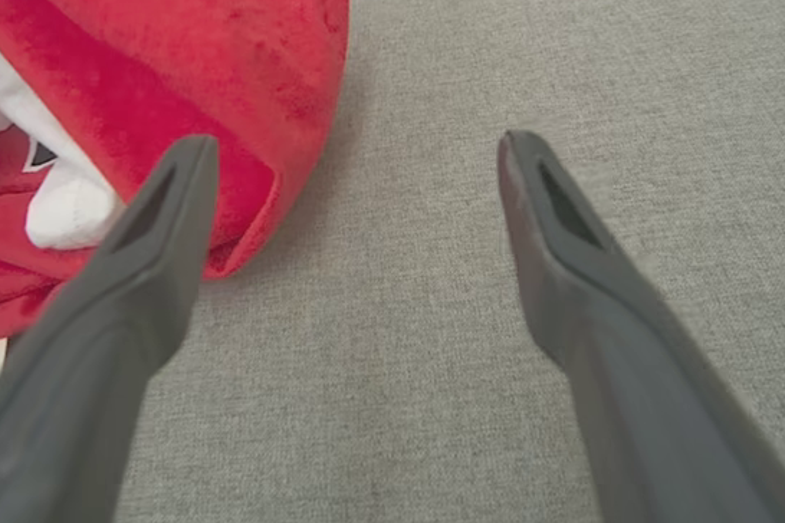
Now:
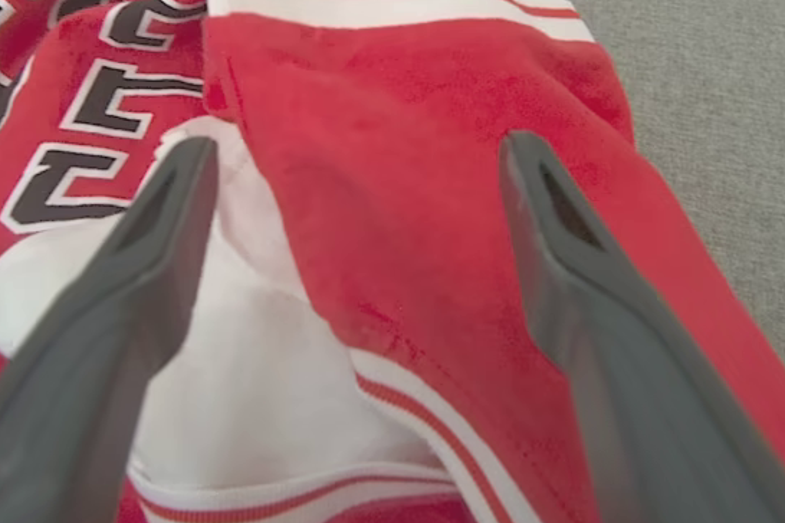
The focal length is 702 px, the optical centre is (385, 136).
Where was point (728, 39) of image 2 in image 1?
[404, 13]
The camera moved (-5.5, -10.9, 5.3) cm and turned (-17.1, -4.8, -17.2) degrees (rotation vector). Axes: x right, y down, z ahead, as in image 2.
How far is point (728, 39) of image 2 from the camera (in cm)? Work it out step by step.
In image 1: (404, 13)
Lens distortion: small
With the camera's turn undone = (404, 13) rotated by (17.1, 4.8, 17.2) degrees = (541, -199)
Shift in y = -199 − 39 = -238 px
Pixels from centre = -199 − 136 = -335 px
Depth = (focal length × move down − pixels from centre × move ahead) / shift = (702 × (-10.9) − (-335) × 5.3) / (-238) = (-7651.8 − (-1775.5)) / (-238) = -5876.3 / (-238) = 24.7 cm
